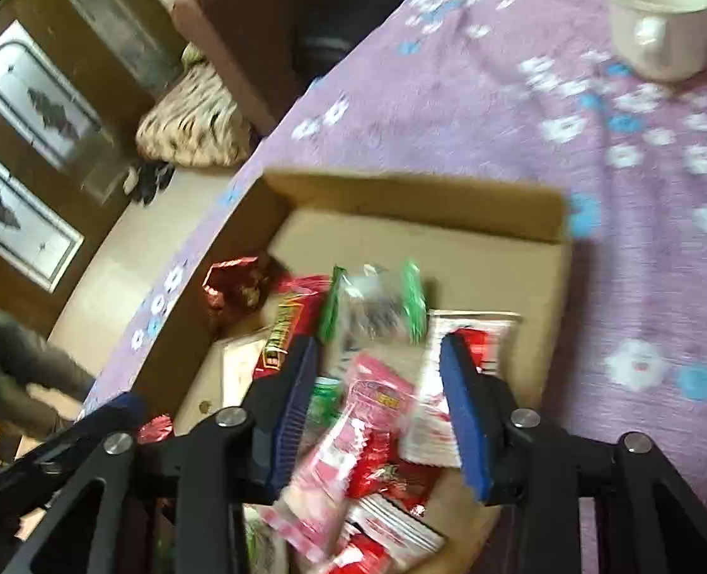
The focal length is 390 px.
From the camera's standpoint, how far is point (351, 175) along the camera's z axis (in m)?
0.209

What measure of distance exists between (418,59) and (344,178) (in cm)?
17.8

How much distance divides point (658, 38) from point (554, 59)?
103 mm

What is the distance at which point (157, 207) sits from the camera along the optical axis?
2.310 metres

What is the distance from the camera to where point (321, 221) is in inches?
9.94

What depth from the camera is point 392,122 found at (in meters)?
0.269

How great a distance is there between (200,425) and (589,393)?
0.466 ft

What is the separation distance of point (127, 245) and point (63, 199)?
72.6 cm

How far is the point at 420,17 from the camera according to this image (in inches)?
13.64

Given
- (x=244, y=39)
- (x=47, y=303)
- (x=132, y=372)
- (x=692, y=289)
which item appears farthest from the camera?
(x=47, y=303)

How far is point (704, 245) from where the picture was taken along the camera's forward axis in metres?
0.127

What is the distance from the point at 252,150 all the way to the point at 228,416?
150.2 centimetres

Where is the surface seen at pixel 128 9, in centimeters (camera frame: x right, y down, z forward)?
(-177.5, -203.6, 200.9)

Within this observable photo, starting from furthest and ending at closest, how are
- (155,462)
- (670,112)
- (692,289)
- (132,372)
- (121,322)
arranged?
1. (121,322)
2. (132,372)
3. (670,112)
4. (692,289)
5. (155,462)

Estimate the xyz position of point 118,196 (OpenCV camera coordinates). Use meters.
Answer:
(-1.850, -0.654, 2.566)

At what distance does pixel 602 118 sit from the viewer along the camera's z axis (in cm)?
18.5

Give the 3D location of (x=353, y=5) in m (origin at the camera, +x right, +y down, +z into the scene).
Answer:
(-0.015, -0.967, 1.085)

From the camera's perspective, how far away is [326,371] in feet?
0.639

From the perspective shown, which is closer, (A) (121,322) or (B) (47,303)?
(A) (121,322)

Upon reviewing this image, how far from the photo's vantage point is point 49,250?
2251 millimetres

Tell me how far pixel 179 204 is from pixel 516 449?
2394 mm

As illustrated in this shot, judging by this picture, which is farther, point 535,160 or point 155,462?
point 535,160

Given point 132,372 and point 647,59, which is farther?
point 132,372
